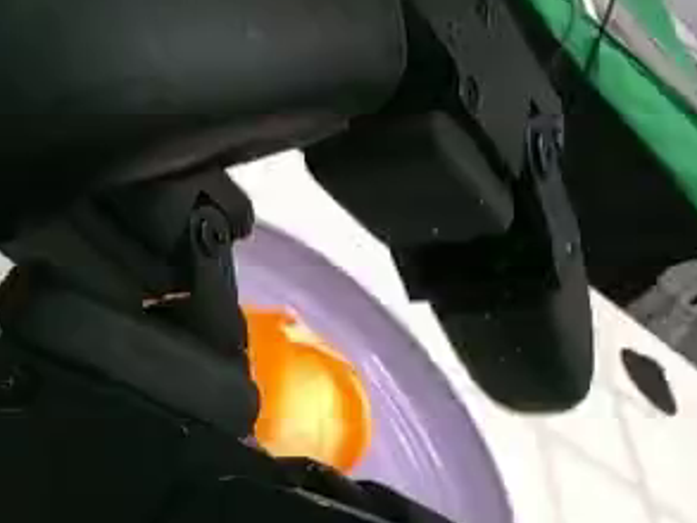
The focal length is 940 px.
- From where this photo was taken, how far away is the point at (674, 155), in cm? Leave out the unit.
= 92.5
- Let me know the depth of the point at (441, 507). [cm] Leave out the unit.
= 35.9
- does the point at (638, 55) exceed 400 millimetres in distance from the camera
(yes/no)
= yes
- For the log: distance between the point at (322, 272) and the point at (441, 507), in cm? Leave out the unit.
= 10.9
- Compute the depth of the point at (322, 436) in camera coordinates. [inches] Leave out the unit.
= 11.2
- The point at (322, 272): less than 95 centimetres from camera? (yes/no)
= yes
